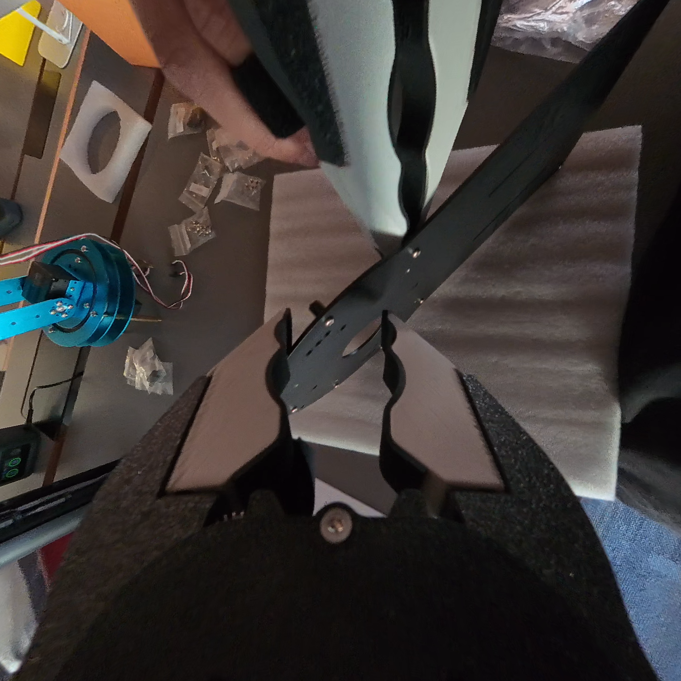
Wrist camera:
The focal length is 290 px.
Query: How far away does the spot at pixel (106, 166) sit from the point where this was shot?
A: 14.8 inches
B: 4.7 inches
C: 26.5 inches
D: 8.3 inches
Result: A
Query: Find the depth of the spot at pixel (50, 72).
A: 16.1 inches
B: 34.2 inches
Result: B
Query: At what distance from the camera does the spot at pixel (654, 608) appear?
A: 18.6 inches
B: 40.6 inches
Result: B
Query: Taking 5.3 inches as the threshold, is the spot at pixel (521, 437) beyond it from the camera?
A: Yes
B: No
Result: B
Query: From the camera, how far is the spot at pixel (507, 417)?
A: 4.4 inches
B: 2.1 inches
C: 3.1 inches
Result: C
